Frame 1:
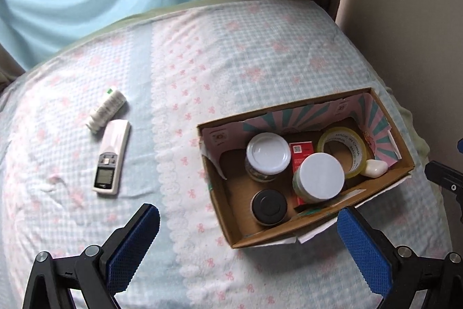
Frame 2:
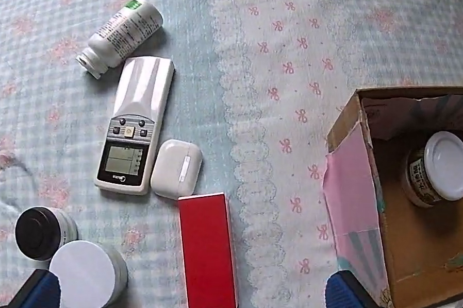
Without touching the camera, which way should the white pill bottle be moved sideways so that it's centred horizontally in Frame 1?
right
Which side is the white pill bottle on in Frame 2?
left
